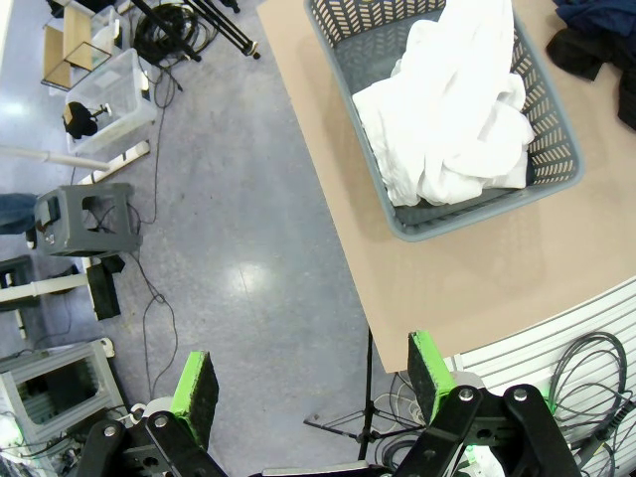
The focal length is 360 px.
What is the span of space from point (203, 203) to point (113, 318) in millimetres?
837

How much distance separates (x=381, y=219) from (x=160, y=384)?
64.40 inches

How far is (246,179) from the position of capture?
1.433 meters

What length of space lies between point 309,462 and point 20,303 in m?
1.925

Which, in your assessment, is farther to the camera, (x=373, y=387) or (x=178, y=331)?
(x=178, y=331)

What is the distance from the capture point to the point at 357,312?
1.372 m

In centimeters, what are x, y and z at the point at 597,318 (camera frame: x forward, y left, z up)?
(52.5, -53.7, -14.9)

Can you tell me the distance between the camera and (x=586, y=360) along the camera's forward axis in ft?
1.730

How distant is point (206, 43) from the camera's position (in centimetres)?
144.2

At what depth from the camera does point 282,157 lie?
139.4cm

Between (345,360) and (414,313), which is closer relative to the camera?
(414,313)

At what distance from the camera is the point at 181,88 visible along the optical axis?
149.1 cm

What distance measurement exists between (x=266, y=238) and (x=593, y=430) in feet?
4.180

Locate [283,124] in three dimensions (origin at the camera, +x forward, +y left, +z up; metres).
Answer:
(1.386, 0.133, 0.465)

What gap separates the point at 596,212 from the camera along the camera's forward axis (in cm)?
39.8

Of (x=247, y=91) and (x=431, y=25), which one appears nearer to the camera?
(x=431, y=25)

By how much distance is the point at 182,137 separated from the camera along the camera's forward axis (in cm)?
149.9

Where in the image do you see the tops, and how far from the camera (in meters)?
[458,98], 0.323 meters
